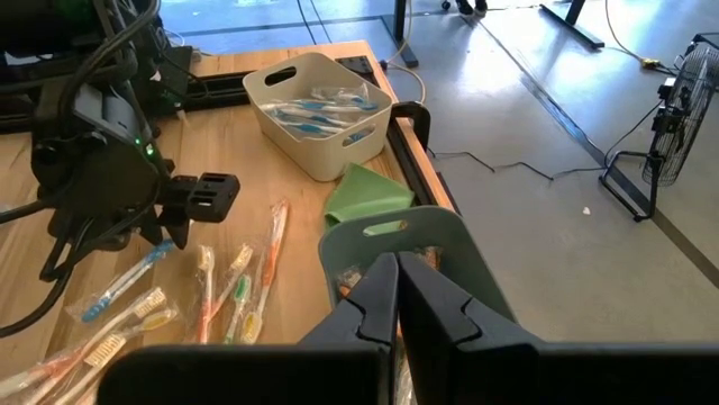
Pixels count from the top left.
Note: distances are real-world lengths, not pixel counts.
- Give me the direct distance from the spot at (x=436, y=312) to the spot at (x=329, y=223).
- 382 mm
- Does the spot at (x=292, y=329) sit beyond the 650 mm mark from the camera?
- no
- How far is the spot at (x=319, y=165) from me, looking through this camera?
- 473 mm
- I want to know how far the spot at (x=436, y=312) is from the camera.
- 67 mm
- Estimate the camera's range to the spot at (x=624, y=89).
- 2206 mm
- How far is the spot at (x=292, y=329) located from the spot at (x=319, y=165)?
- 207 mm
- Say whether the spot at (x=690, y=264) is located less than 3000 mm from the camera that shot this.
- yes
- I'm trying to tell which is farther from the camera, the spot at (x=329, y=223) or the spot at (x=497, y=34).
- the spot at (x=497, y=34)
